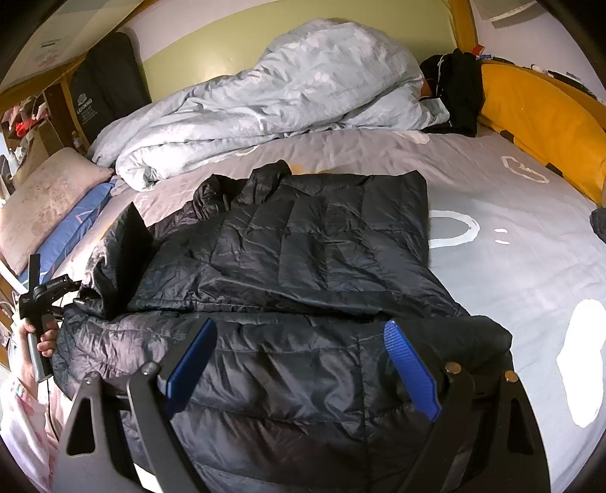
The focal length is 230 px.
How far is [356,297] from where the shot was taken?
0.548ft

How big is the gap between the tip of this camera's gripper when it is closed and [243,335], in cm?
6.0

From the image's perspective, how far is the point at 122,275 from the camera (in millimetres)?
245

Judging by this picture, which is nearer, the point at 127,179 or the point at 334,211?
the point at 334,211

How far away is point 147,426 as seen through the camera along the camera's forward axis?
0.135ft

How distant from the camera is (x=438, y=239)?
235mm

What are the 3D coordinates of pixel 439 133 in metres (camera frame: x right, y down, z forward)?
(0.346, -0.308, 0.450)

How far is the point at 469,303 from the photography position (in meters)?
0.17

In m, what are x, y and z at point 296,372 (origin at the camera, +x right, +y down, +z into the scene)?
(-0.003, 0.071, 0.130)

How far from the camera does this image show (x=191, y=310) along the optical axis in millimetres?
220

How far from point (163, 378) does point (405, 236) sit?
0.21 m

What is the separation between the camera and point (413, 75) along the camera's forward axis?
437mm

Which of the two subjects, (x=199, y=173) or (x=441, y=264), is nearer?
(x=441, y=264)

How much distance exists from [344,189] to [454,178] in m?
0.20

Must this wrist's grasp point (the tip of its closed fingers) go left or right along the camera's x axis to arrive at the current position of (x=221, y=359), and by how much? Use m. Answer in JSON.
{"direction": "left", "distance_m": 0.058}

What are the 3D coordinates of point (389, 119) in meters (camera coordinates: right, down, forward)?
(0.225, -0.351, 0.493)

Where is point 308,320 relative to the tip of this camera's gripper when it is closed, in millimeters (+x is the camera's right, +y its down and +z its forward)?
(4, 11, 38)

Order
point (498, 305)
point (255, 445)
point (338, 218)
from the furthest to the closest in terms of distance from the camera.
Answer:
point (338, 218)
point (498, 305)
point (255, 445)

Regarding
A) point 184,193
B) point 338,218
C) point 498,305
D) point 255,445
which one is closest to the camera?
point 255,445

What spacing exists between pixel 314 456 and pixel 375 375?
0.06 m

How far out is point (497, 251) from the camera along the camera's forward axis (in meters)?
0.20

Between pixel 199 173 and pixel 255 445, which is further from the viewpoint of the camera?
pixel 199 173

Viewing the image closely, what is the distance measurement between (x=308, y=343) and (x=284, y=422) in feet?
0.18

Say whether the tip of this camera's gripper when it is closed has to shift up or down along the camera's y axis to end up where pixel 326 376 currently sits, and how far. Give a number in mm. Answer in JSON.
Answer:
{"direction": "down", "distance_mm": 34}

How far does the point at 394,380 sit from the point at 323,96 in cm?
59.8

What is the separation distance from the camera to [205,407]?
0.12 meters

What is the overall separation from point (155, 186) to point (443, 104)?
37.24 inches
